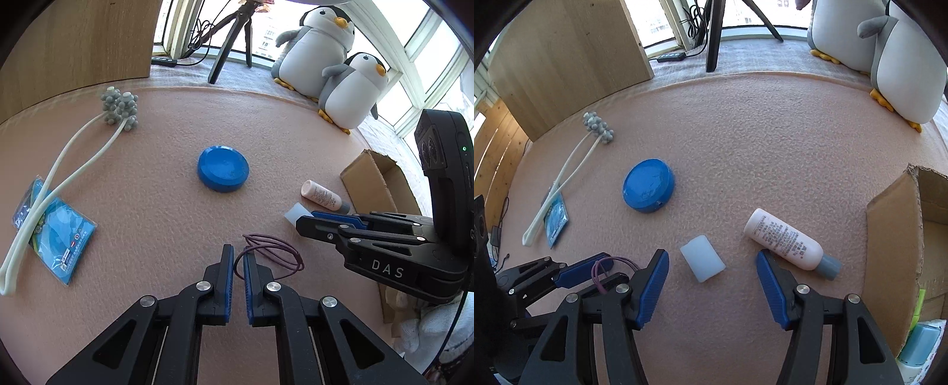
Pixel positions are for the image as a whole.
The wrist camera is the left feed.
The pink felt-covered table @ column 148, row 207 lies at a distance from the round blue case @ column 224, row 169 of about 7.6 cm.
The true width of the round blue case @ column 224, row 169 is 5.1 cm.
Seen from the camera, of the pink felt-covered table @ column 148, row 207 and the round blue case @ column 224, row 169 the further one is the round blue case.
